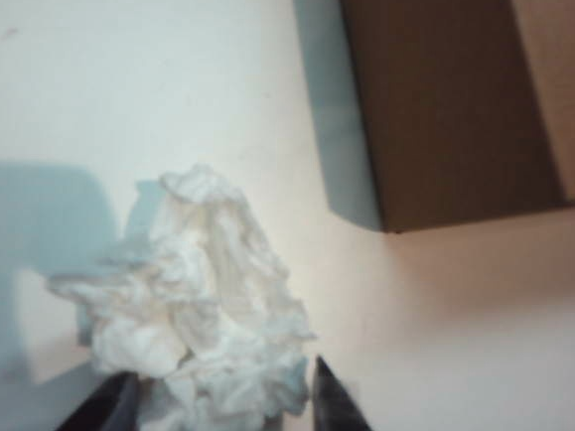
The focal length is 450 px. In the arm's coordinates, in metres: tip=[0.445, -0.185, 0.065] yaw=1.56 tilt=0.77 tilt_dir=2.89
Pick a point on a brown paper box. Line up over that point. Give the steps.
Brown paper box: at (450, 85)
Going straight down, the gripper lands at: (222, 372)
Error right in the image ≈ 0.043 m
Error up in the image ≈ 0.062 m
Image right, in the arm's axes = (cos(yaw), sin(yaw)) = (cos(1.56), sin(1.56)) = (0.011, 1.000)
Image up, in the arm's axes = (-sin(yaw), cos(yaw)) = (-1.000, 0.011)
Move = error right × image right + error up × image up = 0.043 × (0.011, 1.000) + 0.062 × (-1.000, 0.011) = (-0.062, 0.044) m
Goal = tip + move = (0.445, -0.185) + (-0.062, 0.044) = (0.383, -0.141) m
Distance to move = √((-0.062)² + 0.044²) = 0.076 m
Lined up to begin with (within 0.02 m)? 0.076 ≥ 0.02, so no
